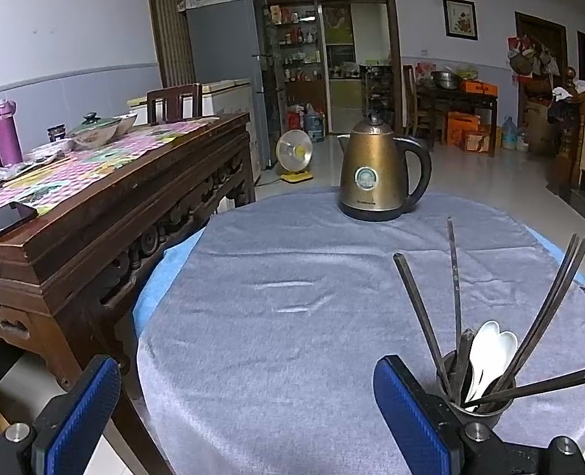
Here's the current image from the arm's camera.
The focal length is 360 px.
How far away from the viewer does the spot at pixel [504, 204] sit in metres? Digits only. 2.430
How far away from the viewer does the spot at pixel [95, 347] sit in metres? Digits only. 0.463
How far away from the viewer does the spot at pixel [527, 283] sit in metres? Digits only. 0.543
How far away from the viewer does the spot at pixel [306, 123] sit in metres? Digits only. 4.481
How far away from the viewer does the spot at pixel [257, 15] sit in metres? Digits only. 2.799
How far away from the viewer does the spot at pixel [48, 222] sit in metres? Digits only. 0.371
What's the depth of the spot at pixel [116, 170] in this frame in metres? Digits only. 0.563
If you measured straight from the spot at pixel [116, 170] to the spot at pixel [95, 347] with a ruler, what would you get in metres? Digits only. 0.308
